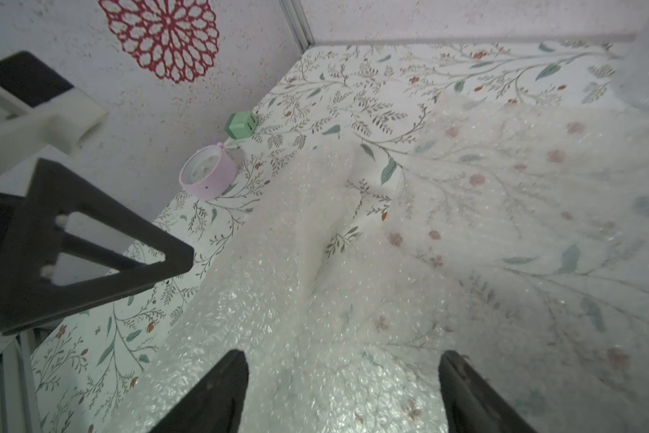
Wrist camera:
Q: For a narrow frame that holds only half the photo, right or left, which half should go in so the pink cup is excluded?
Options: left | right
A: right
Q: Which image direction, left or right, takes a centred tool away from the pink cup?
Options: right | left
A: right
